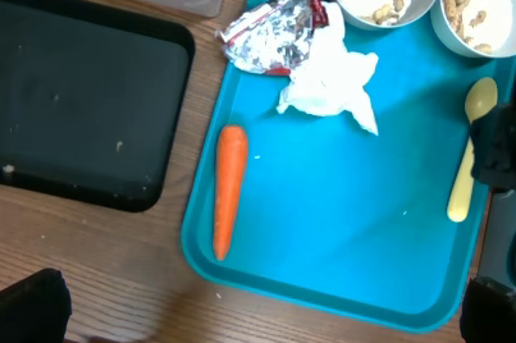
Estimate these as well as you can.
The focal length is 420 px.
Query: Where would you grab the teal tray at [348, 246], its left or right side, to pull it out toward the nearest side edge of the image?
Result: right
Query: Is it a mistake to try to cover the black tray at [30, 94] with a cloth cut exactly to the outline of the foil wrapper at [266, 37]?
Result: yes
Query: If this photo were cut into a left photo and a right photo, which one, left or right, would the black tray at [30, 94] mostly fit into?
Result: left
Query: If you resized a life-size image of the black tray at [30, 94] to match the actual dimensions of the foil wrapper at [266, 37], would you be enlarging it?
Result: no
